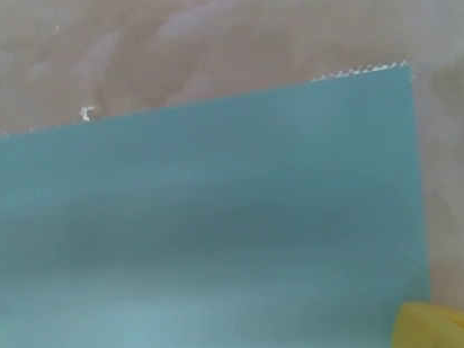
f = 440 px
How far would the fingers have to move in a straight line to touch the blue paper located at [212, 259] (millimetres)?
~15 mm
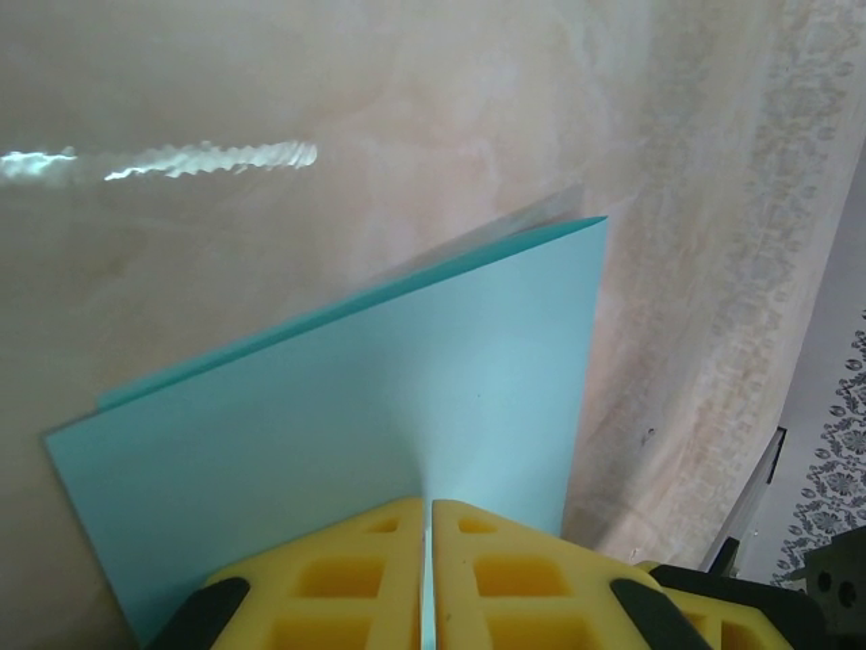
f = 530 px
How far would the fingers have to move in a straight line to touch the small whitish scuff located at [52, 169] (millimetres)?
~76 mm
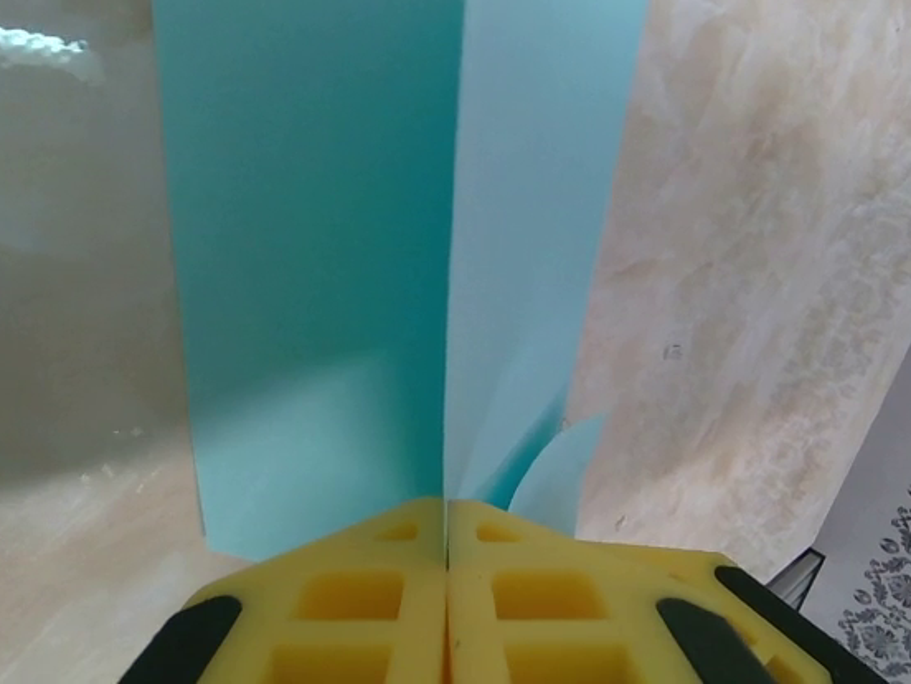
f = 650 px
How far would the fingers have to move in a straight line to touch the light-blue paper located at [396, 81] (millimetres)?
~67 mm
